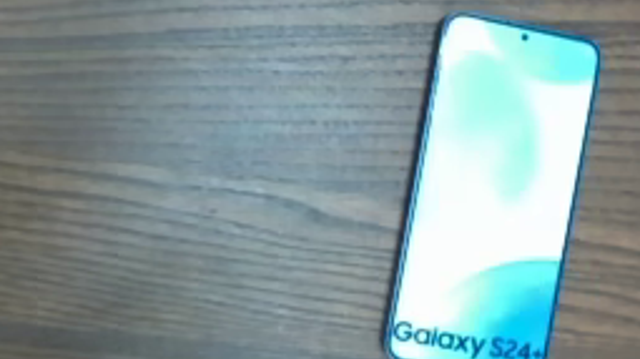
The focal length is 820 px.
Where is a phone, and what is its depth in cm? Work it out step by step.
Position in the image: (513, 71)
Endpoints: (411, 183), (572, 212)
Size in the image = sqrt((572 - 411)^2 + (212 - 183)^2) = 164 px
Real size ≈ 7.5 cm
Depth = focal length * real size / size in the image = 820 * 7.5 / 164 = 37.5 cm
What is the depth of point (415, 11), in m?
0.367
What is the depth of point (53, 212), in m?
0.352
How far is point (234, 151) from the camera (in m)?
0.360
